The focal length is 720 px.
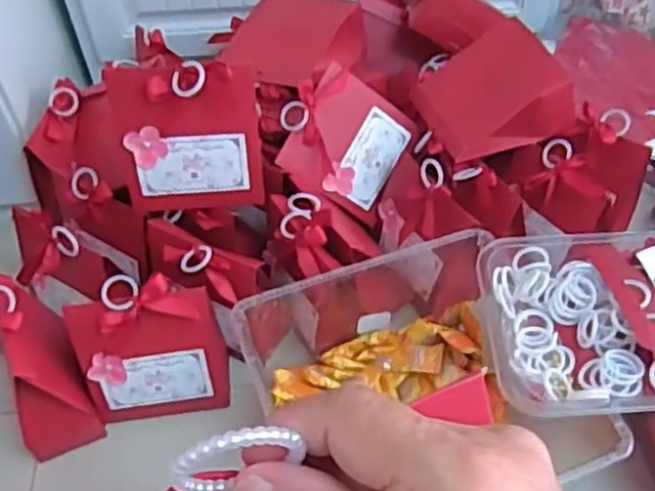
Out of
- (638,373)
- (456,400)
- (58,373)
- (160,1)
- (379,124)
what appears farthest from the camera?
(160,1)

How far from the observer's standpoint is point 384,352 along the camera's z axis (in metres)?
0.821

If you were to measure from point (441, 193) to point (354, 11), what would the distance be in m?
0.318

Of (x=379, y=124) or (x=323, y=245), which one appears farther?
(x=379, y=124)

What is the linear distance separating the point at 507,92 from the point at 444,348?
0.344 meters

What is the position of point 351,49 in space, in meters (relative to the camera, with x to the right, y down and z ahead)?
(0.036, -0.274, 1.040)

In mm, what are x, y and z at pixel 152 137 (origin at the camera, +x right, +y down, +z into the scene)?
(-186, -114, 804)

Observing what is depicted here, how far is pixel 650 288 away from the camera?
25.99 inches

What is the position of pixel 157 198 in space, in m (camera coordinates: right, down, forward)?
(-0.192, -0.052, 0.855)

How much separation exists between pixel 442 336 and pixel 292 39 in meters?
0.473

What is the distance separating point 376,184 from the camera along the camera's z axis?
981mm

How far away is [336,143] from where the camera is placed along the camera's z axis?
943 millimetres

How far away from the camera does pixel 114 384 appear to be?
32.83 inches

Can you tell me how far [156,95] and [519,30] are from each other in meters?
0.494

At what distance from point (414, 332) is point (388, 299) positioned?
9.9 centimetres

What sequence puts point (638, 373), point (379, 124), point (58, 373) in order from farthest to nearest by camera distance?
point (379, 124), point (58, 373), point (638, 373)

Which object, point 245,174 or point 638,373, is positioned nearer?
point 638,373

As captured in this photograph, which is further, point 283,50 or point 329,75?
point 283,50

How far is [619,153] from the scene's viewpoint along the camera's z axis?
933 mm

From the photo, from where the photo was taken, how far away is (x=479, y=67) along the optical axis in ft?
3.185

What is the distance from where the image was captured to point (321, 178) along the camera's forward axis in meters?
0.943

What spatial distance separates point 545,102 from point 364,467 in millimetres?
804

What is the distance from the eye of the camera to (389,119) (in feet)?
3.181
